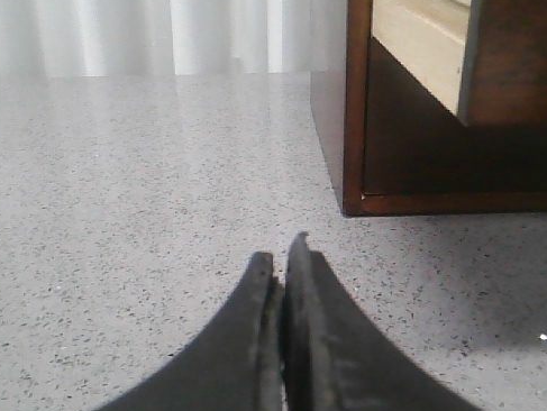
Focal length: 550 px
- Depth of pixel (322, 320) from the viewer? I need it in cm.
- 8.2 centimeters
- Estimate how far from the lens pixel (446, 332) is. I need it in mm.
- 249 millimeters
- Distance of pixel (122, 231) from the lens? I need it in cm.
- 34.4 centimeters
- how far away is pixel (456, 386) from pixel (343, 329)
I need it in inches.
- 6.4 inches
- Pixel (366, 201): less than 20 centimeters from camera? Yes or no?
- no
